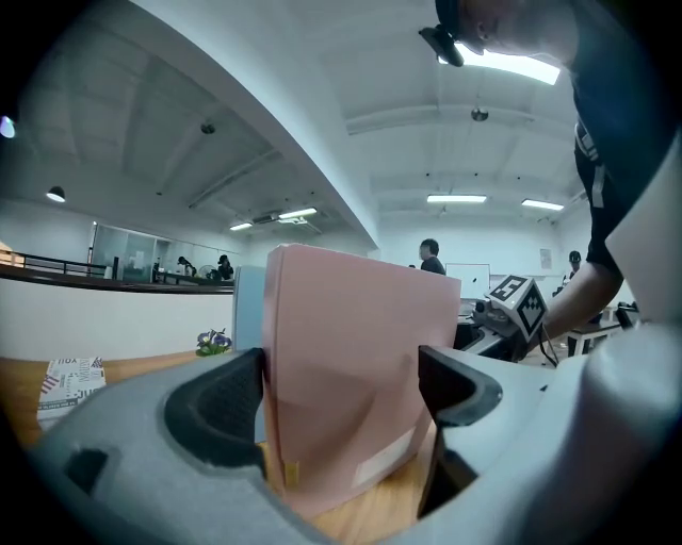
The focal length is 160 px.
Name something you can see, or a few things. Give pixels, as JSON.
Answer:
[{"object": "pink box", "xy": [362, 363]}]

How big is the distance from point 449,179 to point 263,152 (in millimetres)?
3902

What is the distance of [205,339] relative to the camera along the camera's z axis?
333 mm

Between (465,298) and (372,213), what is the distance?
3.145m

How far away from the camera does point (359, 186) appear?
2699mm

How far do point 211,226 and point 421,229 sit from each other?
23.705 ft

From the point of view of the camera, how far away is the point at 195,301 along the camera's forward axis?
489 mm

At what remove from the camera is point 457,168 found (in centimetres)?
247.8

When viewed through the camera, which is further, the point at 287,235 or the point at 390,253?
the point at 287,235

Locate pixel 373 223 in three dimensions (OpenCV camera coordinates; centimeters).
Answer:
(79.7, -112.0, 367.4)

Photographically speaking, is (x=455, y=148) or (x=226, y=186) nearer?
(x=455, y=148)

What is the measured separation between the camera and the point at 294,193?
155.79 inches

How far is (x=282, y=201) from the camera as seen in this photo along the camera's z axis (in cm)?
440.9

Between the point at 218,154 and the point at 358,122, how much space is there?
113.09 inches

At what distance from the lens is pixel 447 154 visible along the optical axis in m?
2.238

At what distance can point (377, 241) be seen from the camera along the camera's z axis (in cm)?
416.8

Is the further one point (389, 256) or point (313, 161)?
point (389, 256)

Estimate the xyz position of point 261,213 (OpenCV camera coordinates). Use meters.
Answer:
(-2.743, -1.993, 5.129)
